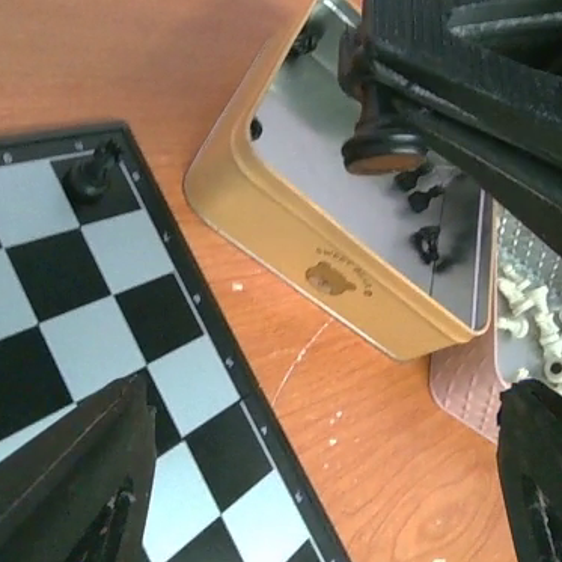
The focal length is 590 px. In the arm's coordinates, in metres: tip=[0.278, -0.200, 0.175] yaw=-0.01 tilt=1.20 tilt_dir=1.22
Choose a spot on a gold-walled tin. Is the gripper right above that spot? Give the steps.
Gold-walled tin: at (293, 247)
Spot straight below the gripper: (12, 529)
Error right in the image ~ 0.092 m
Error up in the image ~ 0.135 m
Image right, in the arm's axes = (cos(yaw), sin(yaw)) = (cos(-0.01), sin(-0.01)) = (1.000, -0.010)
Image up, in the arm's axes = (-sin(yaw), cos(yaw)) = (0.010, 1.000)
Move = error right * image right + error up * image up = 0.092 * (1.000, -0.010) + 0.135 * (0.010, 1.000) = (0.093, 0.134) m
New position = tip + move = (0.278, -0.200) + (0.093, 0.134) = (0.371, -0.066) m
Length of the move = sqrt(0.093**2 + 0.134**2) = 0.163 m
Lined up (within 0.02 m)? 0.163 >= 0.02, so no
